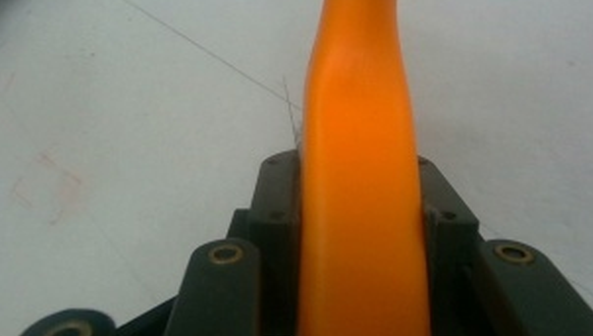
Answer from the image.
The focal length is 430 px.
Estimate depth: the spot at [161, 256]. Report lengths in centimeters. I'd estimate 16.9 cm.
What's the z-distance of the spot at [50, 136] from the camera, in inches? Looks like 8.8 in.
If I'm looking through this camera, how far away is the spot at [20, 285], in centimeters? I'd estimate 19.4 cm.
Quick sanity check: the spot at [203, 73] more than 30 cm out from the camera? No
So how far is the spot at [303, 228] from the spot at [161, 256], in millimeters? I'd say 104 mm.
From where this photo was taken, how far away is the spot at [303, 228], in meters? 0.083 m from the camera.
